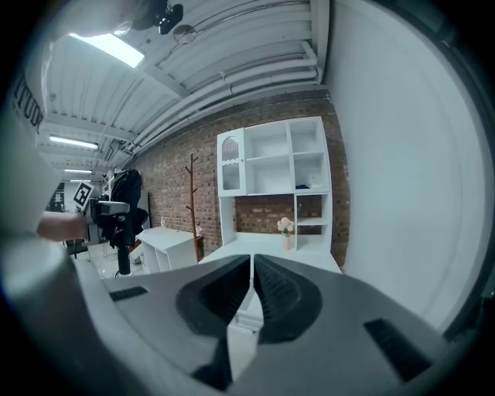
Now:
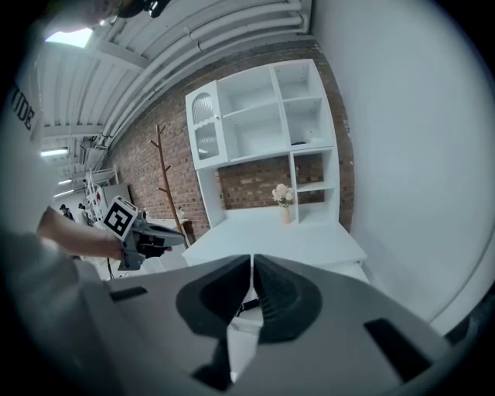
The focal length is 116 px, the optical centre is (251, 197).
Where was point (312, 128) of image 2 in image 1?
[314, 174]
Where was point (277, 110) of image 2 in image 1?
[288, 160]
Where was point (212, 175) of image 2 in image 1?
[230, 202]
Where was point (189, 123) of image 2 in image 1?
[218, 158]
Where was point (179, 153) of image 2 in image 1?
[203, 177]
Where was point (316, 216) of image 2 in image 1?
[312, 246]
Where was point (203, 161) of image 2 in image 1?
[225, 191]
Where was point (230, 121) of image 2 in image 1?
[251, 163]
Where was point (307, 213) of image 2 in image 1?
[305, 242]
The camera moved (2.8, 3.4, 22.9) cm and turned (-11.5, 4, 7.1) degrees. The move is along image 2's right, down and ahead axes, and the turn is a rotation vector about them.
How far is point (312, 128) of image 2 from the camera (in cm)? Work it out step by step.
Same point in image 1: (314, 174)
Lens distortion: too large to triangulate
Depth by eye ≈ 77.9 cm
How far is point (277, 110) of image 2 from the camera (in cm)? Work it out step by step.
Same point in image 1: (288, 160)
Lens distortion: too large to triangulate
Depth by eye ≈ 69.6 cm
